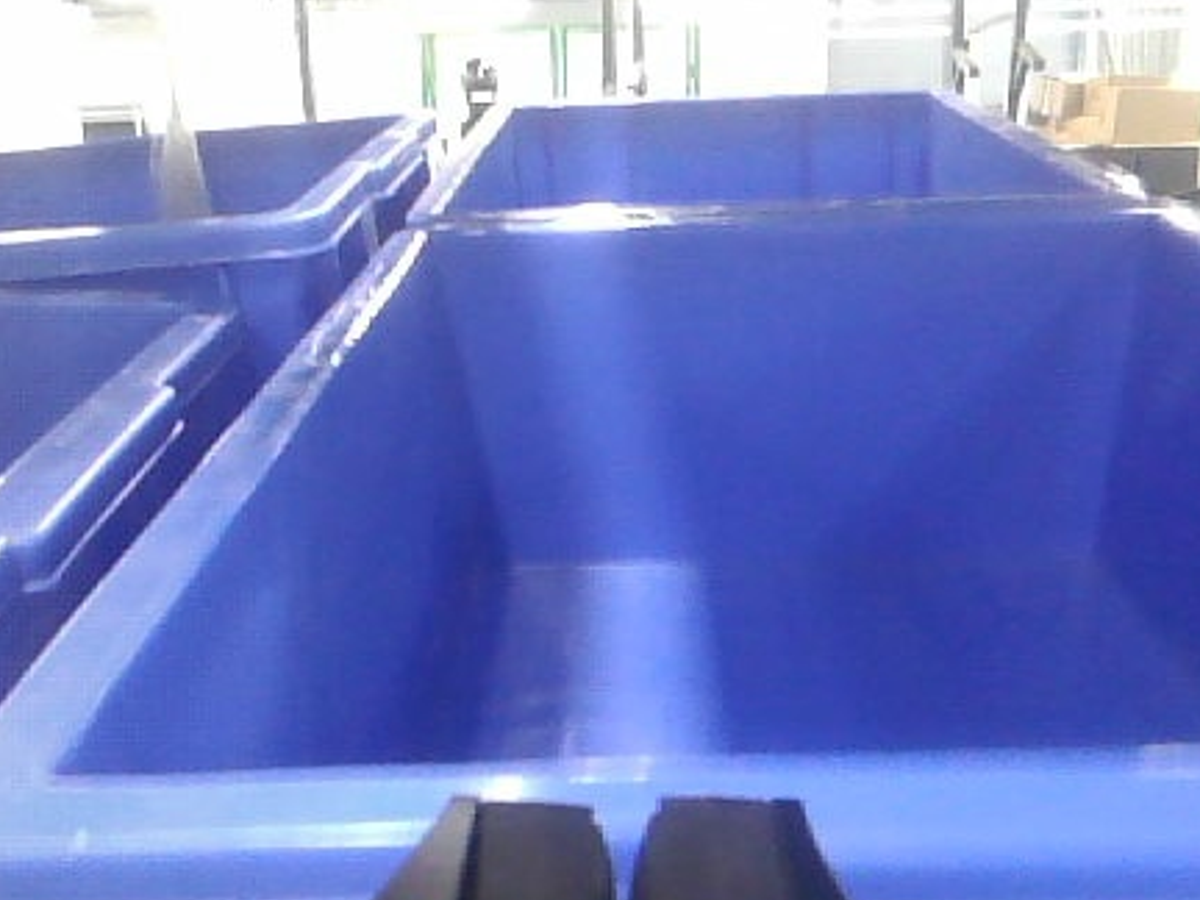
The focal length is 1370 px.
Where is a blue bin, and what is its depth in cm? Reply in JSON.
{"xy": [904, 145], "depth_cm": 104.0}
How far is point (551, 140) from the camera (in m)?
1.062
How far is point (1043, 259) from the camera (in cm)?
61.4
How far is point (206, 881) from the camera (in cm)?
20.7
